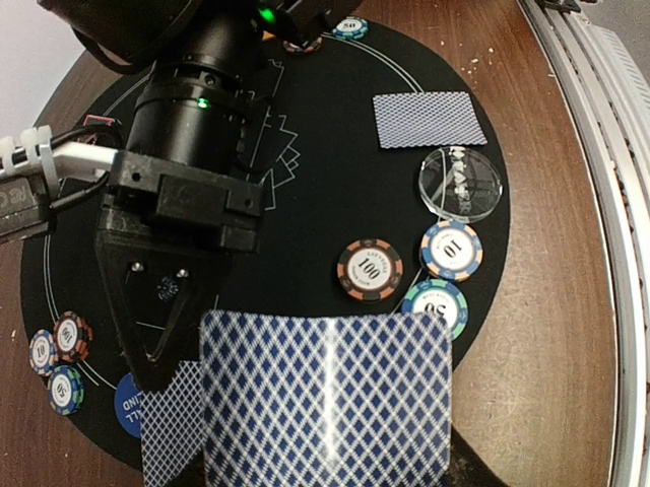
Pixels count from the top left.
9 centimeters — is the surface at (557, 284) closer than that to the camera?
No.
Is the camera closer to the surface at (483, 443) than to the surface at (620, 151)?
Yes.
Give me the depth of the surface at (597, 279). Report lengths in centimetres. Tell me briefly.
The surface at (597, 279) sits about 19.6 centimeters away.
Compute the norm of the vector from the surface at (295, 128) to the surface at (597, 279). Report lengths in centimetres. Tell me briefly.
approx 26.4 centimeters
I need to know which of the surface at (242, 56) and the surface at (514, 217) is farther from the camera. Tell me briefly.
I think the surface at (514, 217).
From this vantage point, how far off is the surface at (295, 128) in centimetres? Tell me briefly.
Estimated at 26.8 centimeters.
